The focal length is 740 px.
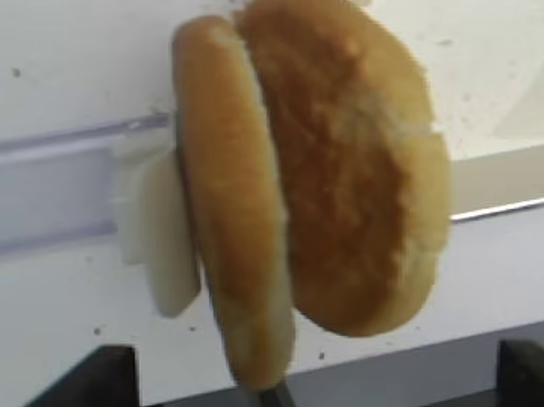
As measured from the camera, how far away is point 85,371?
10.7 cm

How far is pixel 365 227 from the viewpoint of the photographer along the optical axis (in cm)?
16.4

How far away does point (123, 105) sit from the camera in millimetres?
217

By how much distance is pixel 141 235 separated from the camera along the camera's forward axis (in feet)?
0.565

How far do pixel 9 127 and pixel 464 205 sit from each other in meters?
0.133

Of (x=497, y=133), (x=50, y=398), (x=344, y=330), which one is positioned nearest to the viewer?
(x=50, y=398)

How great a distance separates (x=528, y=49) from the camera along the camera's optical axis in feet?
0.741

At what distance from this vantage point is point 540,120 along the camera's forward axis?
235mm

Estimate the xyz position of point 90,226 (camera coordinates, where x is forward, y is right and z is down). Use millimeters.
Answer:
(229, -55, 7)

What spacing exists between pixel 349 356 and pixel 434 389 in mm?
277

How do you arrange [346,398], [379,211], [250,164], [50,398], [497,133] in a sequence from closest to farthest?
[50,398] → [250,164] → [379,211] → [497,133] → [346,398]

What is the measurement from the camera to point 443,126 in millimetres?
232

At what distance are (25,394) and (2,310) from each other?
0.103 feet

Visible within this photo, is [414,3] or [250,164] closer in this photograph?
[250,164]

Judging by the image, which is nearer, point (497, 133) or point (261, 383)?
point (261, 383)

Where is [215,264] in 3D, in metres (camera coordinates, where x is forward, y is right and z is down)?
(0.143, -0.011, 0.012)

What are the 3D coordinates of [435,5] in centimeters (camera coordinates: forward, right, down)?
(21.7, 4.8, -5.8)

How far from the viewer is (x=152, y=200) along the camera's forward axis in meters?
0.173

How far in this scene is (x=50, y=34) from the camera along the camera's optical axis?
208 mm

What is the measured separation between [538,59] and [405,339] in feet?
0.346

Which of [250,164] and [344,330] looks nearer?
[250,164]

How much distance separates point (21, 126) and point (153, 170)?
0.063 m

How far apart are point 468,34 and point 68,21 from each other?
0.115m
